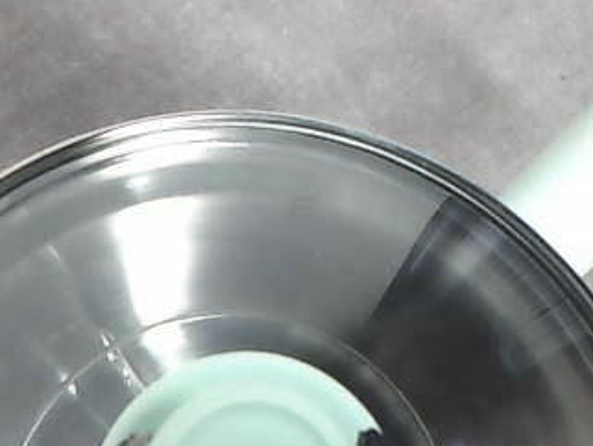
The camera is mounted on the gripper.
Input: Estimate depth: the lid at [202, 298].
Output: Along the camera's viewing axis, the lid at [202, 298] is 18.6 cm out.
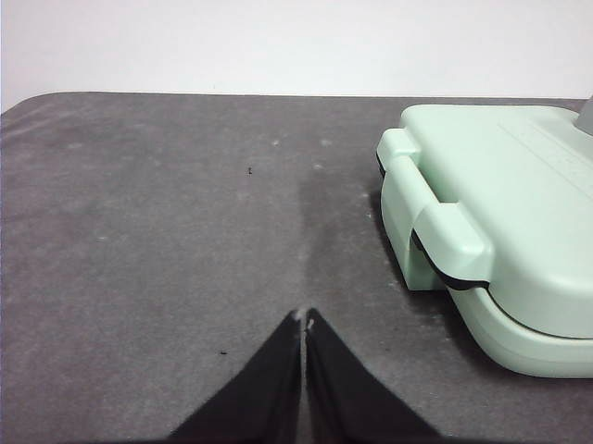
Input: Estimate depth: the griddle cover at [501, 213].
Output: Along the camera's viewing axis, the griddle cover at [501, 213] is 23.1 cm out.
